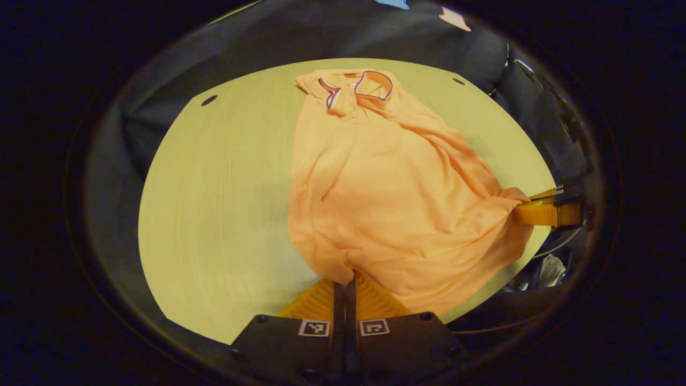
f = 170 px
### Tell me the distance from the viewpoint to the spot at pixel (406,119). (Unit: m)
0.239 m

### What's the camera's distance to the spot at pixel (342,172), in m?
0.199 m

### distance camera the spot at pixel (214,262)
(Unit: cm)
15.1 cm

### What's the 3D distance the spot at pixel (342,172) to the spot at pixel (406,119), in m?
0.155 m

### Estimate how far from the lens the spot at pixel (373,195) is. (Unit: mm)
186 mm

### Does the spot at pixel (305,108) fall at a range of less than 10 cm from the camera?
no

